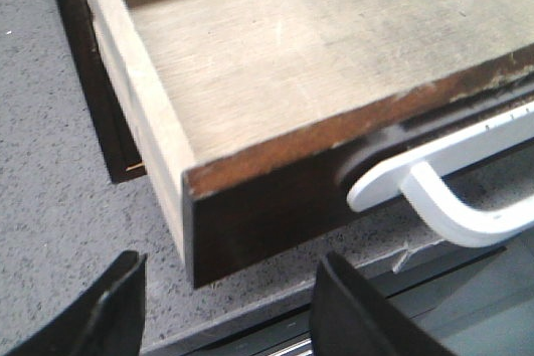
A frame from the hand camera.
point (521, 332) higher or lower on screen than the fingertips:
Lower.
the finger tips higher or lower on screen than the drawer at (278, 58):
Lower.
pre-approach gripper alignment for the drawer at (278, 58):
Right: 0.026m; up: 0.025m.
